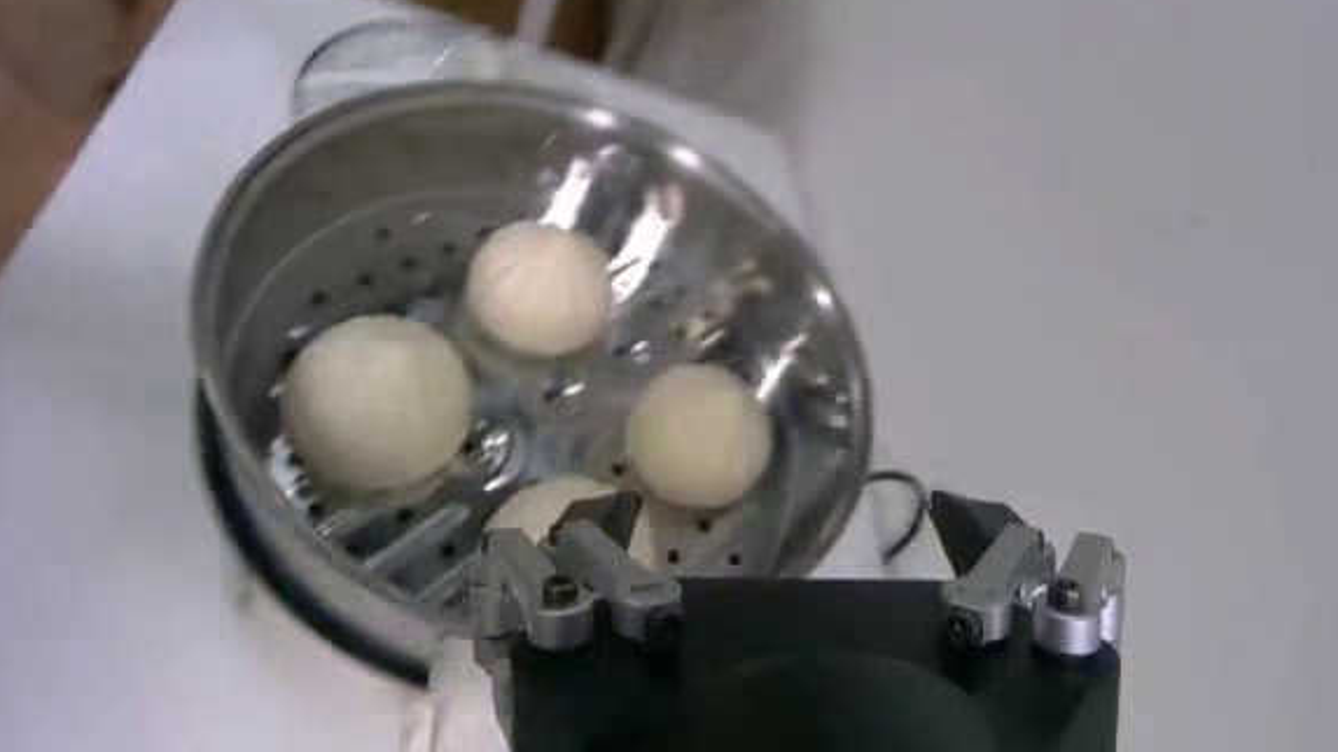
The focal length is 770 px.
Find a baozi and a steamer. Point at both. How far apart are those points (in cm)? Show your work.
Baozi: pixel (538, 286), depth ≈ 37.9 cm
Steamer: pixel (276, 173), depth ≈ 31.6 cm
Difference across the image ≈ 10.2 cm
Depth difference = 37.9 - 31.6 = 6.3 cm
Total distance = √(difference across the image² + depth difference²) = √(10.2² + 6.3²) = 12.0 cm
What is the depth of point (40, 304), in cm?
45.1
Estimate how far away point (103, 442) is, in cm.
42.2
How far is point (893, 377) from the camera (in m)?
0.661
